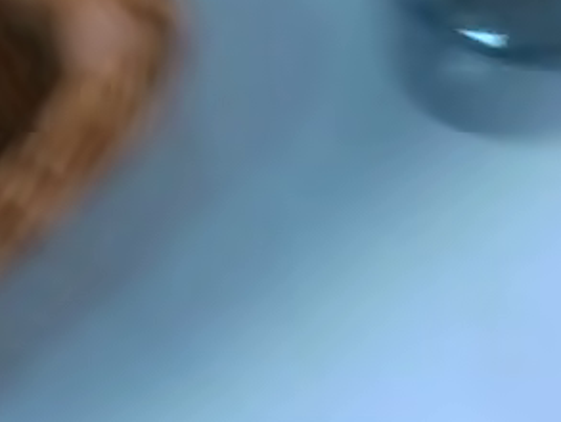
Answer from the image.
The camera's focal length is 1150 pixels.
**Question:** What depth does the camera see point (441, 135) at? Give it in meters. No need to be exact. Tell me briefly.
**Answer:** Relative to the camera, point (441, 135) sits at a depth of 0.31 m.

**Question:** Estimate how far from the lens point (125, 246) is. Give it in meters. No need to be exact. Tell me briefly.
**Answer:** Looking through the camera, point (125, 246) is about 0.31 m away.

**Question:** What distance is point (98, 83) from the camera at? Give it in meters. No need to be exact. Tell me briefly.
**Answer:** Relative to the camera, point (98, 83) sits at a depth of 0.26 m.

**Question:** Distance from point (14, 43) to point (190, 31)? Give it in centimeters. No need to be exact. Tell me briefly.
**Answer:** Taking depth into account, point (190, 31) and point (14, 43) are 5 cm apart.

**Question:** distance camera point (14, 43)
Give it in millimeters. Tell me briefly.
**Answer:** The depth of point (14, 43) is 314 mm.

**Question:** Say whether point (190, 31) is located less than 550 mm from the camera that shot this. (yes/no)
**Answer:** yes

